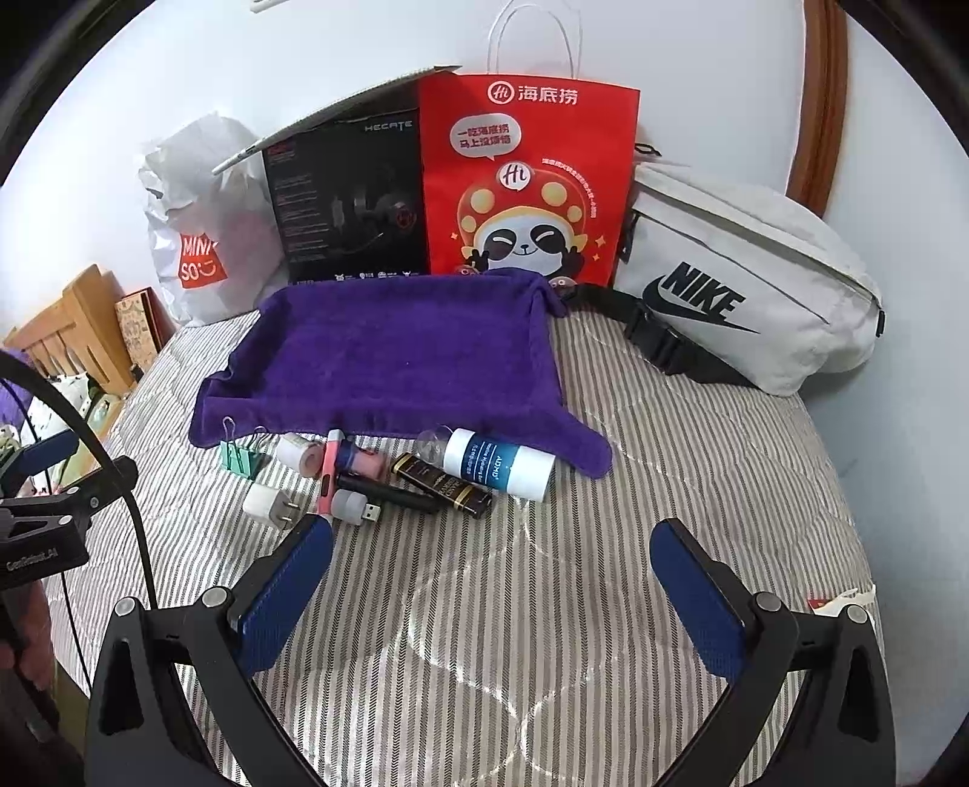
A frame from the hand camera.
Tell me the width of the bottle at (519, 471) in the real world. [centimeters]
Roughly 3.3 cm.
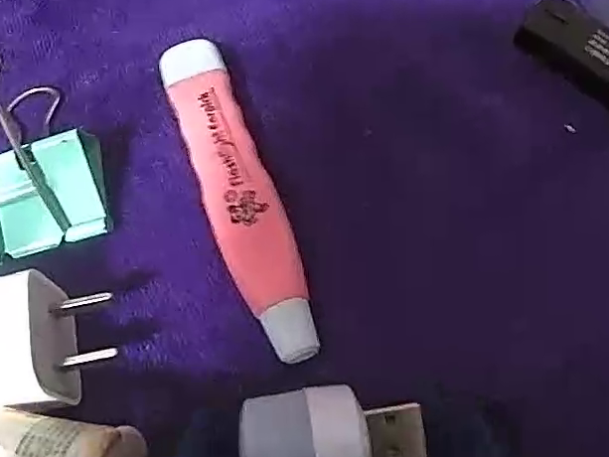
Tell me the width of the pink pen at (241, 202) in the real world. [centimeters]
Roughly 1.6 cm.
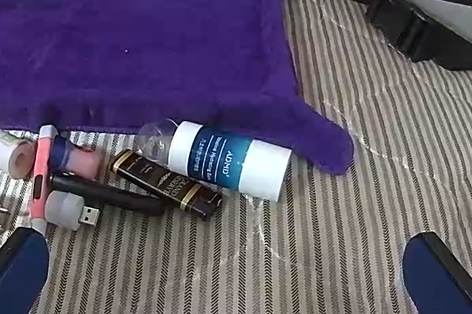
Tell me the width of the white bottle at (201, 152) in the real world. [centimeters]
Roughly 3.4 cm.
